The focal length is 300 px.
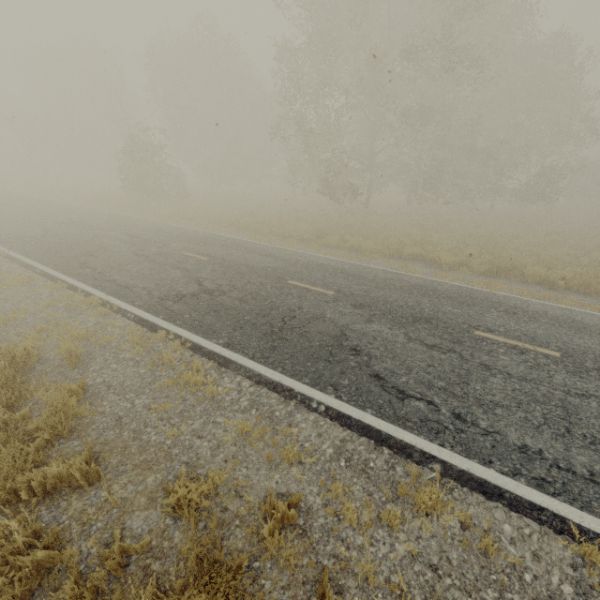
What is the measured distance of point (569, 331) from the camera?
6.90 metres

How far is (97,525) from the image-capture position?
308 centimetres

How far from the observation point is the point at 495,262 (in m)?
11.3

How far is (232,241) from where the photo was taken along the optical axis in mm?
13516

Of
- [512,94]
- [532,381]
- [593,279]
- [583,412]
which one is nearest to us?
[583,412]

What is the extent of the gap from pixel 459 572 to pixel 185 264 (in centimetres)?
966

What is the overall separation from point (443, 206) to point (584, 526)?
30522 mm

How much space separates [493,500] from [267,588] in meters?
2.64

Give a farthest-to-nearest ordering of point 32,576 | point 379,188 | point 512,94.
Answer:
point 379,188 → point 512,94 → point 32,576

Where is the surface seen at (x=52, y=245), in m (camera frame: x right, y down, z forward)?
(-9.56, -2.11, 11.56)

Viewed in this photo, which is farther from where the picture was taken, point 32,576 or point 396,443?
point 396,443

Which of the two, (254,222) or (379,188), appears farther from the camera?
(379,188)

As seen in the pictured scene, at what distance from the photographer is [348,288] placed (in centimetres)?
870

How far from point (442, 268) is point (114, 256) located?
40.1ft

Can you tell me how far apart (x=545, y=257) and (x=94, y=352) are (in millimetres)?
16404

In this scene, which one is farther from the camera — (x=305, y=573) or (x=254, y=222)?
(x=254, y=222)

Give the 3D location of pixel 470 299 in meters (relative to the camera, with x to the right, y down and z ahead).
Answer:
(4.80, -0.01, 8.47)

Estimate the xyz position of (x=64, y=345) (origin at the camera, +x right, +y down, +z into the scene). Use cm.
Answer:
(-406, 78, 516)

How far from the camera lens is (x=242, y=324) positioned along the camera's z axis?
6586mm
